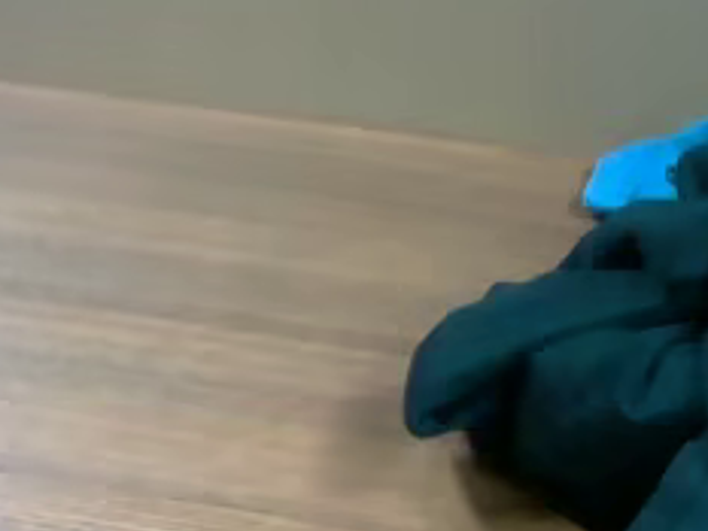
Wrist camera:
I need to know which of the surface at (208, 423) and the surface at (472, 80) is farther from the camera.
The surface at (472, 80) is farther.
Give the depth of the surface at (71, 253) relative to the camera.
The depth is 49.2 centimeters.
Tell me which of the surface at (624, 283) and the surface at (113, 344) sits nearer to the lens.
The surface at (624, 283) is closer.
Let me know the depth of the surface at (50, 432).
That's 38.5 centimeters.
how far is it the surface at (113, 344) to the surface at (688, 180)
Straight line: 24.5 centimeters.
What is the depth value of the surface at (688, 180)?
Approximately 37.8 centimeters.
